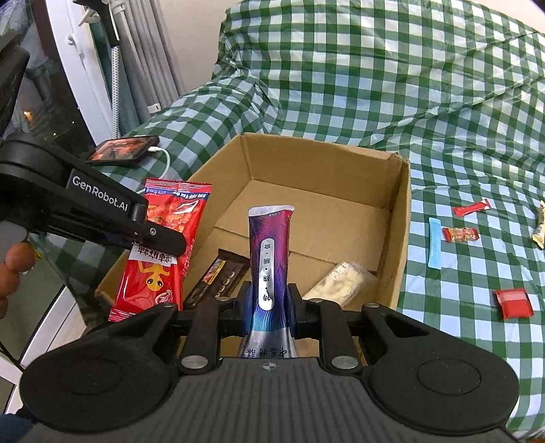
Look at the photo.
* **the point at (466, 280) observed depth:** 30.0 centimetres
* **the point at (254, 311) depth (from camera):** 11.0 centimetres
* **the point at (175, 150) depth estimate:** 41.5 centimetres
